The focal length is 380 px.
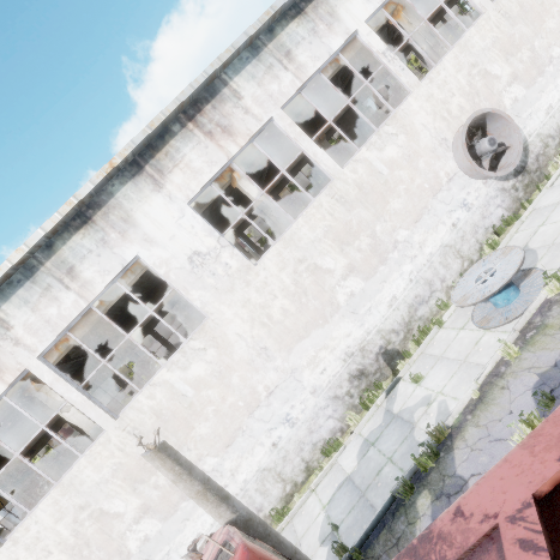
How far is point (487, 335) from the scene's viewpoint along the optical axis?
365 inches

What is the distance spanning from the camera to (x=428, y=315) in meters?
12.1

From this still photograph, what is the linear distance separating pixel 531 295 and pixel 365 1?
412 inches

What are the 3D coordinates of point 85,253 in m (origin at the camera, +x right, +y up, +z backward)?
(-5.25, 0.69, -10.67)

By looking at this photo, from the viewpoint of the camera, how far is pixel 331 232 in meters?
11.8

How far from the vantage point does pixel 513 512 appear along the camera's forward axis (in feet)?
7.28

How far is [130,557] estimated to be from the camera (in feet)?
33.3

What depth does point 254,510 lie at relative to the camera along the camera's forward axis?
10.8m

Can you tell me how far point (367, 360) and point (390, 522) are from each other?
4.98m

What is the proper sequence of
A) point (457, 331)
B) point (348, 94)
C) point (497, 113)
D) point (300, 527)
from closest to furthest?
point (300, 527) < point (457, 331) < point (497, 113) < point (348, 94)

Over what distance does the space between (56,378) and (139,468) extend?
3284 millimetres

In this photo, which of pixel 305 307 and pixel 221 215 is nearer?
pixel 305 307

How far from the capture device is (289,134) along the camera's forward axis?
1201 cm

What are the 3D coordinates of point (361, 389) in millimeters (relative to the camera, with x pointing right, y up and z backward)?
(2527, -3382, -11568)

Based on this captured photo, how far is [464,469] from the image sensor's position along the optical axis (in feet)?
22.3

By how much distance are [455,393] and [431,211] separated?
20.5ft

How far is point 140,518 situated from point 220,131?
11.1 m

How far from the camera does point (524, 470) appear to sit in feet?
7.76

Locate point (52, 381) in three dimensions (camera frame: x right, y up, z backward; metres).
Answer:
(-6.02, -2.72, -10.26)

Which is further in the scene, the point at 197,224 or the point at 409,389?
the point at 197,224

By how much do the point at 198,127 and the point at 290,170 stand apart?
17.3m

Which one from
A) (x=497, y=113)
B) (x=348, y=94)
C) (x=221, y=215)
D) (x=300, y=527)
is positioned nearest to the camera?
(x=300, y=527)

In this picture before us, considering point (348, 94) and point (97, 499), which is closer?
point (97, 499)
